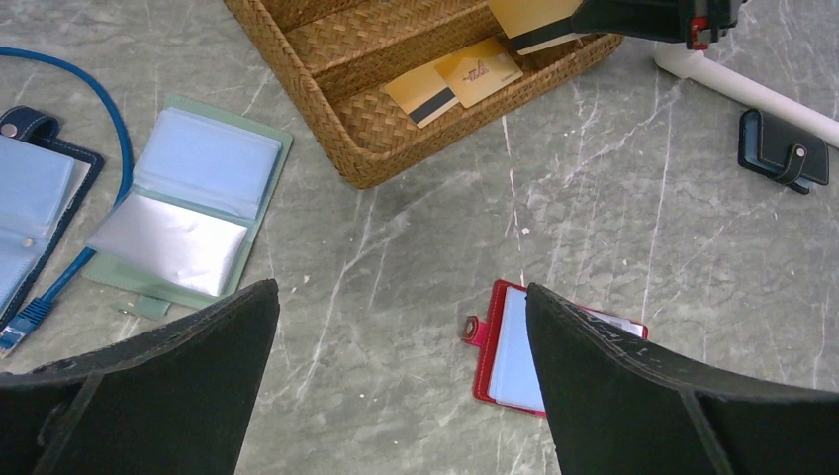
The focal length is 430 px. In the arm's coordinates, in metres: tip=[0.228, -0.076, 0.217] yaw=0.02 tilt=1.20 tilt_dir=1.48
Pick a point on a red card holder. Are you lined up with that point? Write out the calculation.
Red card holder: at (482, 332)
Going straight down, the gripper lands at: (341, 335)
Offset right in the image ≈ 0.119 m
Offset up in the image ≈ 0.006 m
Image right, in the arm's axes = (cos(yaw), sin(yaw)) = (cos(0.02), sin(0.02)) = (1.000, 0.020)
Image up, in the arm's axes = (-sin(yaw), cos(yaw)) = (-0.020, 1.000)
Move = offset right × image right + offset up × image up = 0.119 × (1.000, 0.020) + 0.006 × (-0.020, 1.000) = (0.119, 0.008) m
New position = tip + move = (0.228, -0.076) + (0.119, 0.008) = (0.347, -0.068) m
Length of the move = √(0.119² + 0.008²) = 0.119 m
Lined up (within 0.02 m)? 0.119 ≥ 0.02, so no
